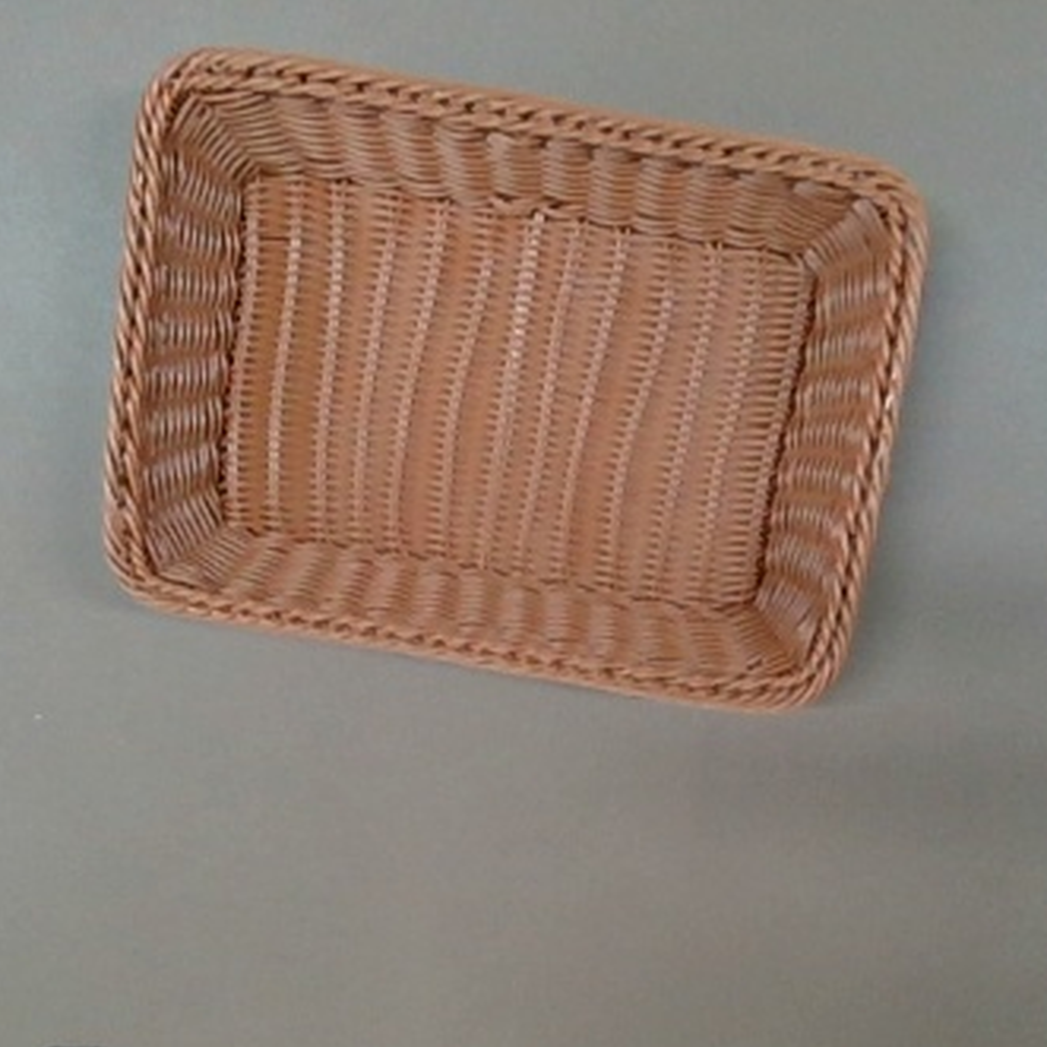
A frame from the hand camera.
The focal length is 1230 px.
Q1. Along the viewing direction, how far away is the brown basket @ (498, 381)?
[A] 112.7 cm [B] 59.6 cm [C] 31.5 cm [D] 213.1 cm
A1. [B]

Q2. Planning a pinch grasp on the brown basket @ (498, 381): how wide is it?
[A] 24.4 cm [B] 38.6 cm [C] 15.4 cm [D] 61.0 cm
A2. [A]

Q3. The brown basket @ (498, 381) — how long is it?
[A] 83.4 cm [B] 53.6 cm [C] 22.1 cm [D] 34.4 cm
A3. [D]

